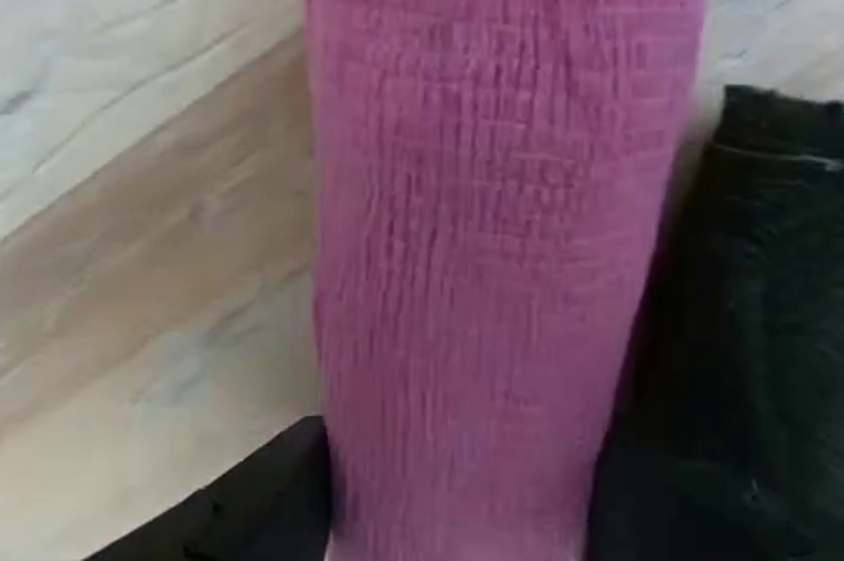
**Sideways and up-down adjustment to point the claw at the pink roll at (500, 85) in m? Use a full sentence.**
In the wrist camera view, aligning the jaws with the pink roll takes a move of 0.001 m to the right and 0.057 m up.

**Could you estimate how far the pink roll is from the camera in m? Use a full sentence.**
The pink roll appears at a camera distance of 0.064 m.

